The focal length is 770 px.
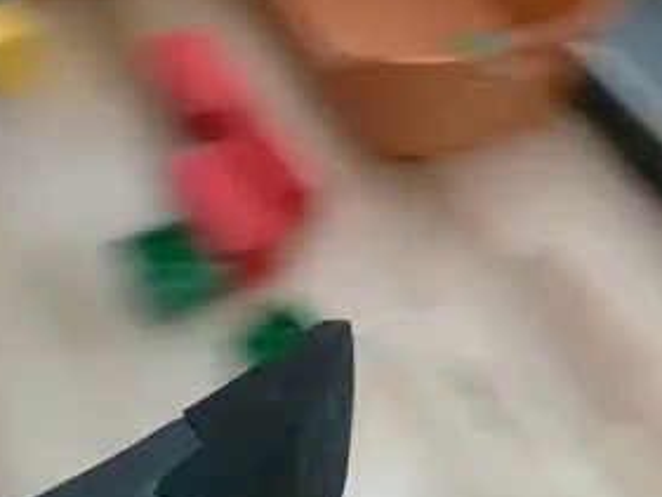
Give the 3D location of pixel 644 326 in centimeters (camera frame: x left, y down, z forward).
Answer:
(-14.4, 3.6, 33.3)

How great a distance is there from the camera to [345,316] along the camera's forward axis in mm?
337

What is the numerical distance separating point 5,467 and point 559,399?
0.214 metres

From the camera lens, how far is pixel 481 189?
379 millimetres

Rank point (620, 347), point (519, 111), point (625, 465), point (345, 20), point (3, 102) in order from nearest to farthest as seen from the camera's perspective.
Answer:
1. point (625, 465)
2. point (620, 347)
3. point (519, 111)
4. point (3, 102)
5. point (345, 20)

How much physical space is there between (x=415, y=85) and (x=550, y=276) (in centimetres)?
10.9

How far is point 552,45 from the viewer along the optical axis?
326mm

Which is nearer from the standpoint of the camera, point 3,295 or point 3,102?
point 3,295

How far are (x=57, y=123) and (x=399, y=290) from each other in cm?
19.2

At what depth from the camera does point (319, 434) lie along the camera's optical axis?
0.298 ft

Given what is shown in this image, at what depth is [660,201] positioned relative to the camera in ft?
1.233

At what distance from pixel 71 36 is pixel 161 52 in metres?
0.077

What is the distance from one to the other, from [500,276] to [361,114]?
4.05 inches

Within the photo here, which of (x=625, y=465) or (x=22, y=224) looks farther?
(x=22, y=224)

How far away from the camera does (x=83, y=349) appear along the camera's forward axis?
0.328 m

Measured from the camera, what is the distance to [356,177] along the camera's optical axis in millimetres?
383

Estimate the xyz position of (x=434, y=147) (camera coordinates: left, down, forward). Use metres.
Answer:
(-0.051, -0.049, 0.367)

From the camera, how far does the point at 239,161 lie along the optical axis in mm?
348

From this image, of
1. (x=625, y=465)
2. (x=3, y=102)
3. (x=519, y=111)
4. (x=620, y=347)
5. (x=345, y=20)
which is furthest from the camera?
(x=345, y=20)

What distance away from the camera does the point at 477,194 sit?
377mm

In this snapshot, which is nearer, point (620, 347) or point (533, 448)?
point (533, 448)

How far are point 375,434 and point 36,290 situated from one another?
156 mm

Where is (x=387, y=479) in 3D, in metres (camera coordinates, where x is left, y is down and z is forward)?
(-0.023, 0.088, 0.295)
